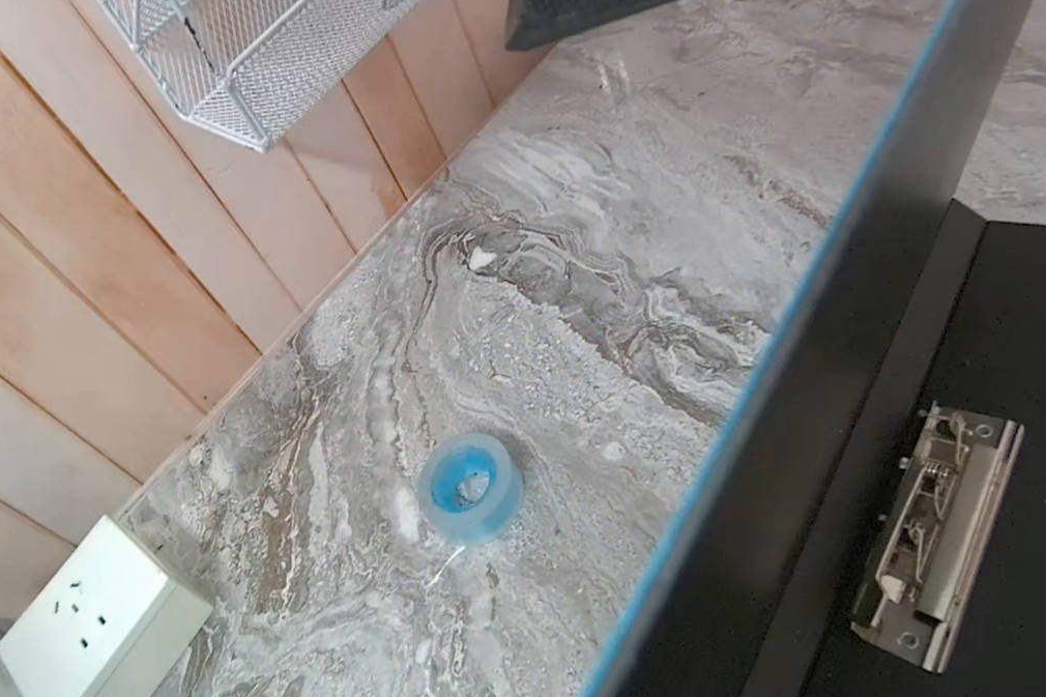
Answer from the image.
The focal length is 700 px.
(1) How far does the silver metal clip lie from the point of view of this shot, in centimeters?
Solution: ~25.1 cm.
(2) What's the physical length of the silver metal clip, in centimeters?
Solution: ~9.8 cm.
